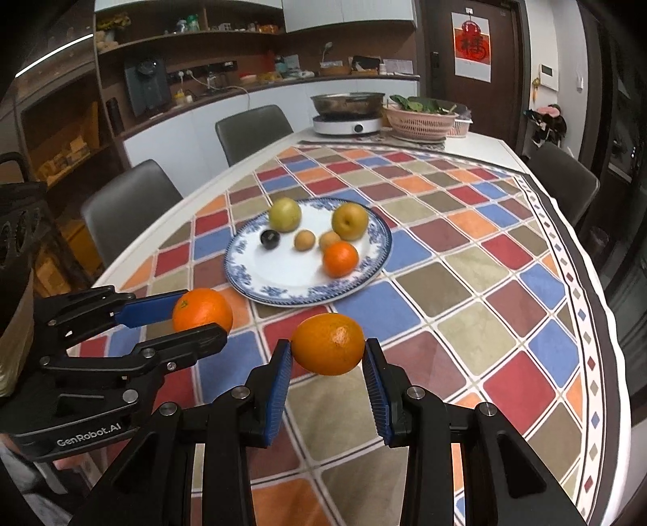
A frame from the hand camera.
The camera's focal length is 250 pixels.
Q1. Let me know whether the spot at <299, 472> is farther from the camera than 0.24 m.
1) Yes
2) No
A1. 2

Q2. Between the spot at <430, 89> and the spot at <287, 139>, which is at greater depth?
1) the spot at <287, 139>
2) the spot at <430, 89>
A2. 2

Q3. How far does the camera sit from the spot at <367, 111>?
1) 0.319 m
2) 1.434 m
3) 0.676 m
A3. 3

Q4. What distance is the spot at <178, 387> from the camera at?
1) 0.199 m
2) 0.350 m
A4. 1

Q5. Of the spot at <356, 257> and the spot at <335, 454>, is the latter farther from the camera?
1) Yes
2) No
A5. 2

Q6. how far the spot at <356, 257> from the spot at <178, 387>
1) 0.229 m
2) 0.460 m
A6. 1

